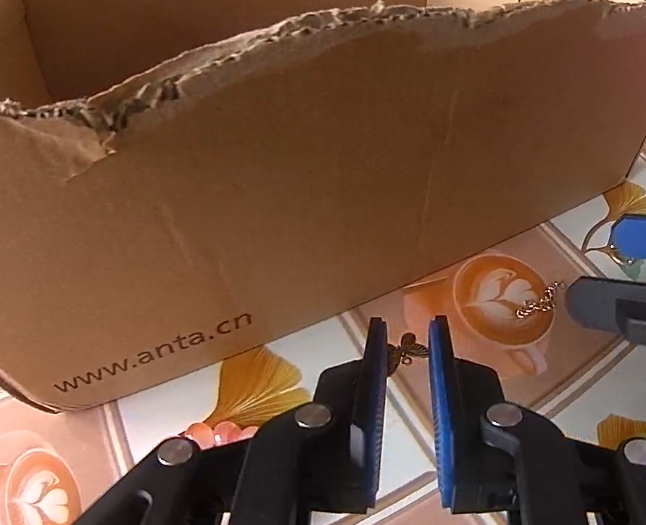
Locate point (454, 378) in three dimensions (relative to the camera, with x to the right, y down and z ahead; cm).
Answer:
(2.8, 2.6, 9.2)

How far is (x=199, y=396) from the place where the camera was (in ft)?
0.491

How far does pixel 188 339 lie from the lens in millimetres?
141

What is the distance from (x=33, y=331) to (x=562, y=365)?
0.174 metres

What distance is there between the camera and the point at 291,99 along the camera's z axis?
0.291 feet

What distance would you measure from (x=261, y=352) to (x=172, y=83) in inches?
4.16

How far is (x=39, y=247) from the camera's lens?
9.0 cm

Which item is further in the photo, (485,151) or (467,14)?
(485,151)

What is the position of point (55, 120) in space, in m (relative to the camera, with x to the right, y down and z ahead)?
(-0.051, -0.024, 0.069)

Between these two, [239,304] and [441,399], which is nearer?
[441,399]

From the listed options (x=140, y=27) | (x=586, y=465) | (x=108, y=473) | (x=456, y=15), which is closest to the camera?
(x=586, y=465)

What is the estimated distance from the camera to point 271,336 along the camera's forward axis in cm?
15.9

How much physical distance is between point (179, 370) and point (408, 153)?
0.108m

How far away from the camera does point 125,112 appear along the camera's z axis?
0.076 meters

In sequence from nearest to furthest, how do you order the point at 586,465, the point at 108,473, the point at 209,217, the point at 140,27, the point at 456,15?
the point at 586,465
the point at 456,15
the point at 209,217
the point at 108,473
the point at 140,27

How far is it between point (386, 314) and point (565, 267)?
0.263ft

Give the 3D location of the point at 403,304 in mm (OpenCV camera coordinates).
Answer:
(30, 16, 166)

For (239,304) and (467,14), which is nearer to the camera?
(467,14)

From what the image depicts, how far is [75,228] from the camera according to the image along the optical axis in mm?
91

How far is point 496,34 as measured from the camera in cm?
9.4

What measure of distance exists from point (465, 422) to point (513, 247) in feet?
0.389

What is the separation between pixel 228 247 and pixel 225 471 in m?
0.059

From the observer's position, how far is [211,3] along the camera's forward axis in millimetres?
244
